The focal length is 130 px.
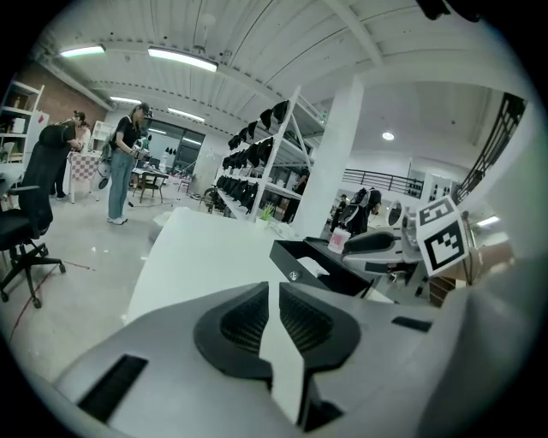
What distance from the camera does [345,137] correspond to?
1059 millimetres

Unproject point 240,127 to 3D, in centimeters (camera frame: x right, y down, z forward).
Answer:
(-121.0, -329.9, 403.4)

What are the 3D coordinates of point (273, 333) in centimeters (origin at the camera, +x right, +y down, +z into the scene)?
(0.0, 16.5, 15.1)

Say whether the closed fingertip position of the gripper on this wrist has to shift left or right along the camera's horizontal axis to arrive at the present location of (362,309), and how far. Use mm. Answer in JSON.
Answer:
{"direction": "right", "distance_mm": 45}

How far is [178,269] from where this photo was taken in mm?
201

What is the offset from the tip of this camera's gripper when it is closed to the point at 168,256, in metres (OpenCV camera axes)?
(-0.224, 0.023, 0.107)

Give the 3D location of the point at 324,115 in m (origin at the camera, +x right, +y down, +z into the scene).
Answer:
(0.601, -1.224, 1.220)

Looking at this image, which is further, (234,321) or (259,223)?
(259,223)

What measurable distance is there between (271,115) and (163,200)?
3210 millimetres

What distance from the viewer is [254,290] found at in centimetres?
8.9

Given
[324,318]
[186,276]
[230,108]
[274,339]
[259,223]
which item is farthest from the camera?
[230,108]

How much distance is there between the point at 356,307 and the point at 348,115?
5.396 ft

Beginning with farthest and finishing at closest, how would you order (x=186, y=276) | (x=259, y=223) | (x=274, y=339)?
(x=259, y=223)
(x=186, y=276)
(x=274, y=339)

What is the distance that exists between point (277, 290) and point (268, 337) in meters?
0.108

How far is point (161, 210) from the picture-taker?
214.1cm

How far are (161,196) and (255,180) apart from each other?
9.641 ft

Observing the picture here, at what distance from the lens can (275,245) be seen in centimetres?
35.8

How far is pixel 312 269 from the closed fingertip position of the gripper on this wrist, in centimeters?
22.7

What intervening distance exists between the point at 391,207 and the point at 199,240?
3825 mm

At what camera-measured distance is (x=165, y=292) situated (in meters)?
0.143

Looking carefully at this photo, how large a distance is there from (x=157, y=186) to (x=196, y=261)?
349.2 cm

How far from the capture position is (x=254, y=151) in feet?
3.846

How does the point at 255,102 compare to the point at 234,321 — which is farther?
the point at 255,102

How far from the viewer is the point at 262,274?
286 millimetres

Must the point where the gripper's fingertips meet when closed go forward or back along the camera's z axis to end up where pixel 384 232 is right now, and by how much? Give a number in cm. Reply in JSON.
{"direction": "forward", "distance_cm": 8.8}

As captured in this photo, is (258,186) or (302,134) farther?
(302,134)

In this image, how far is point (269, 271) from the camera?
304mm
